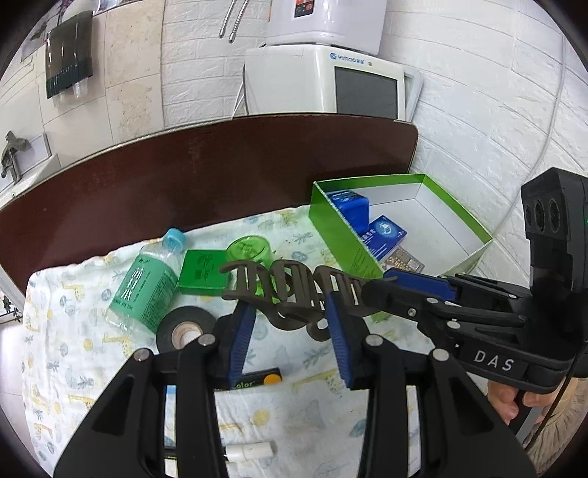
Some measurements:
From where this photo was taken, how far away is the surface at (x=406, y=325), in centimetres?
24.5
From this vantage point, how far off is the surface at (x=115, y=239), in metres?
0.240
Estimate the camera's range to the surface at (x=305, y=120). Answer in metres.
0.262
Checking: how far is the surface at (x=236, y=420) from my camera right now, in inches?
6.2
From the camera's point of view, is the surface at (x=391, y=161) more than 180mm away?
yep
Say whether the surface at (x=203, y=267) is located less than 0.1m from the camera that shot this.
nope
